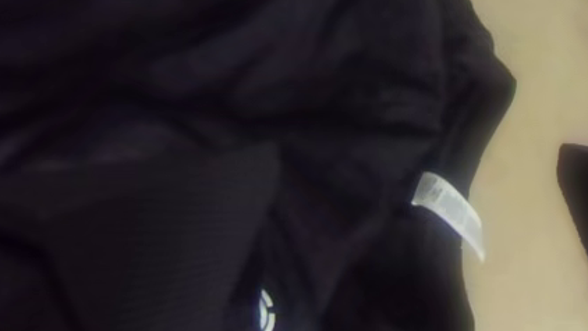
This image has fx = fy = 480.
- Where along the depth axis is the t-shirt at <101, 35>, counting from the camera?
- 19.9 centimeters.
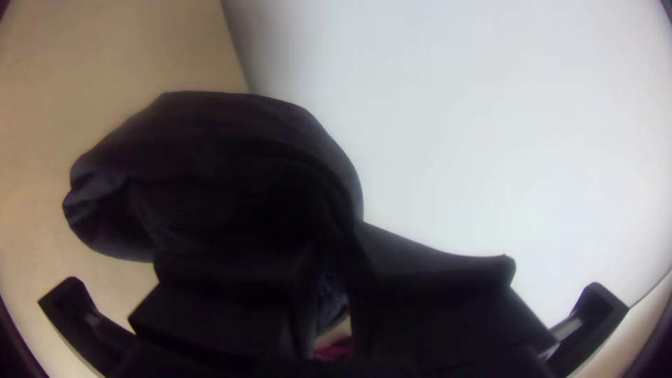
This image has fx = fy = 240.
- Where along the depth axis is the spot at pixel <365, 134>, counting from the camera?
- 45.5 centimeters.
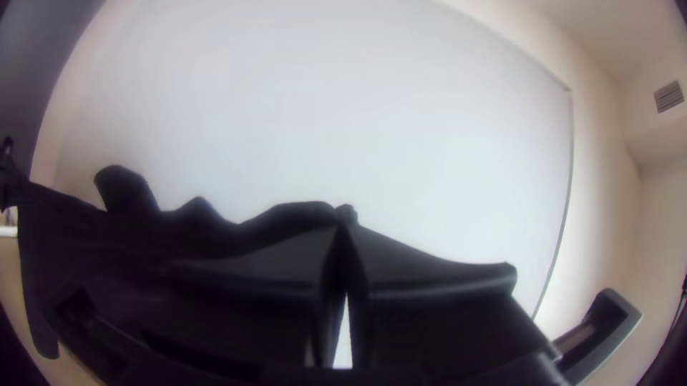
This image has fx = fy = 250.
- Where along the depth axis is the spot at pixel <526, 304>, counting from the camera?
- 50.8 centimeters.
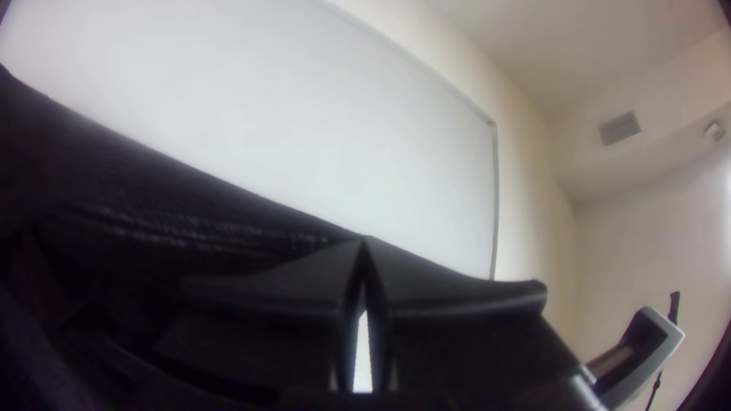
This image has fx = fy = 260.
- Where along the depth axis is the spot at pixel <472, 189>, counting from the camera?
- 64.0 centimeters.
